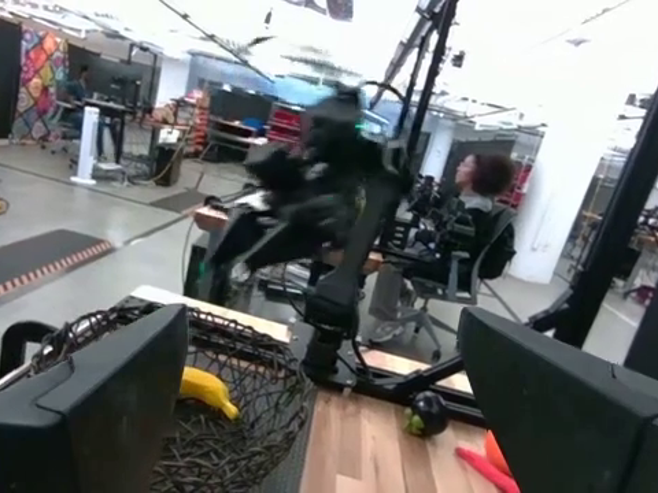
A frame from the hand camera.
Of the spot at pixel <263, 400> and the spot at pixel <527, 217>, the camera is farther from the spot at pixel <527, 217>.
The distance between the lens and the spot at pixel <207, 88> is 5.42 meters.
Relative to the camera, the spot at pixel <487, 259> is deeper than the spot at pixel <355, 441> by 1.97 meters.
Along the camera's viewing axis, the spot at pixel <300, 52> is 5.19 meters out.
In this image, the depth of the spot at pixel <236, 52> is roughly 5.20 meters.
Between the spot at pixel <355, 441> and the spot at pixel <527, 217>, the distance is 5.06 meters.
